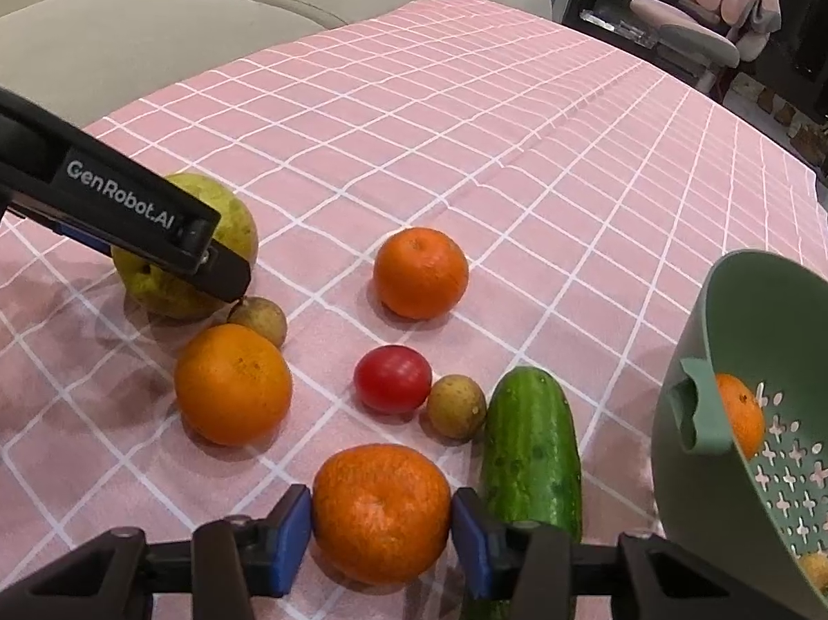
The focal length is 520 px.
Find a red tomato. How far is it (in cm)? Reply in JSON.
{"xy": [392, 378], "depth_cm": 19.4}
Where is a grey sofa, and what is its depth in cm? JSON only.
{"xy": [148, 3], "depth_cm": 52.1}
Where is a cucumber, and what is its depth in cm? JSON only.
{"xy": [531, 457], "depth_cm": 16.6}
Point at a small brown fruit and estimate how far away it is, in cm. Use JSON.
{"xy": [261, 320], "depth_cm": 19.8}
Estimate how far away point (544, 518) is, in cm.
15.1
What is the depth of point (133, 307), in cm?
22.0
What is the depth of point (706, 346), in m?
0.143
